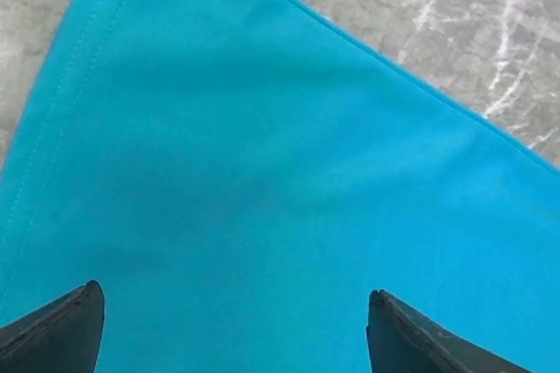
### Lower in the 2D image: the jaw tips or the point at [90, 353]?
The point at [90, 353].

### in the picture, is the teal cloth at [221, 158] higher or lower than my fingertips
Higher.

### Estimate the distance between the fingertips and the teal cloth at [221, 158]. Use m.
Roughly 0.127 m.

